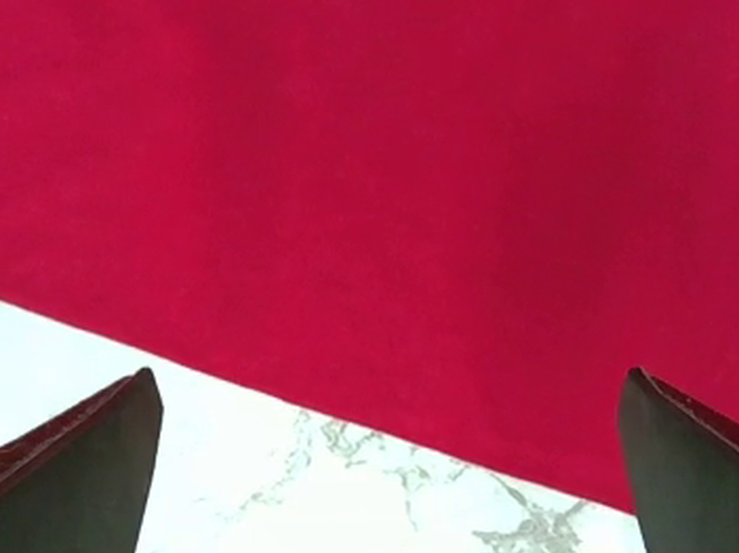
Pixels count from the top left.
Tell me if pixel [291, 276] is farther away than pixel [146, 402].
Yes

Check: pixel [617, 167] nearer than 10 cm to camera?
No

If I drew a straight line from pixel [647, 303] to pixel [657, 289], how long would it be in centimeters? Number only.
0.5

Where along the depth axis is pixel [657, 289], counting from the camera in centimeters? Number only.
23.6

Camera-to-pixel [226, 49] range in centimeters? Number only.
25.1

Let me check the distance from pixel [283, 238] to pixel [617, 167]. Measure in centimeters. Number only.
10.4

